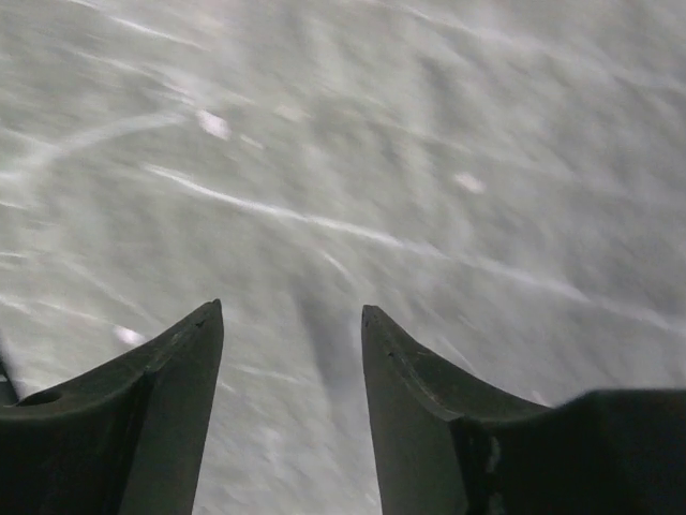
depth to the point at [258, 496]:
9.4 inches
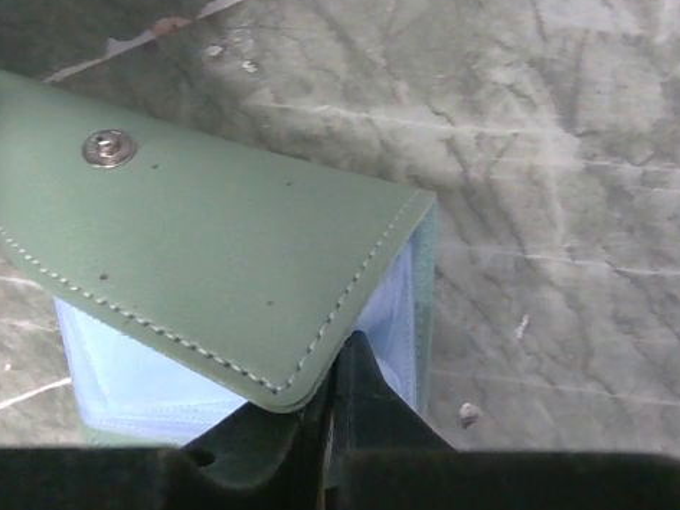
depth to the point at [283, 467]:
2.8 inches
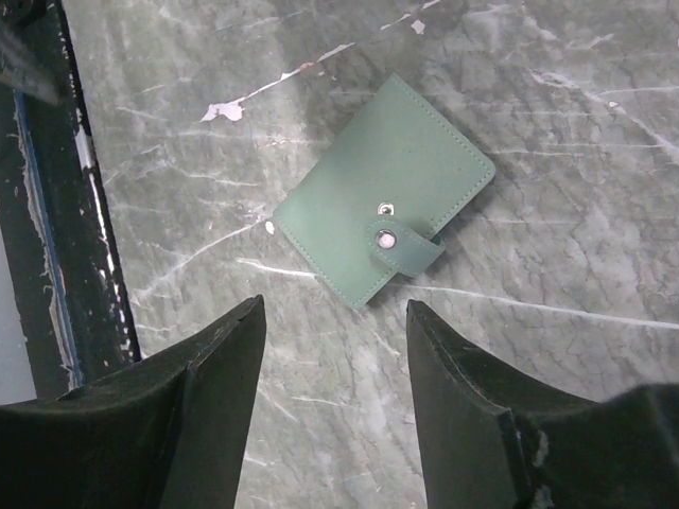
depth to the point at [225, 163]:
11.9 inches
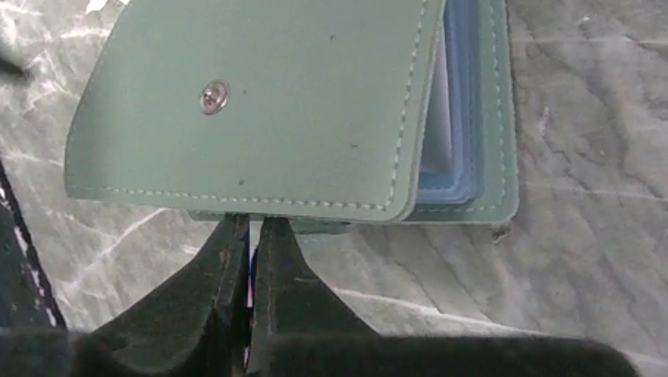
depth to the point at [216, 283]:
3.8 inches
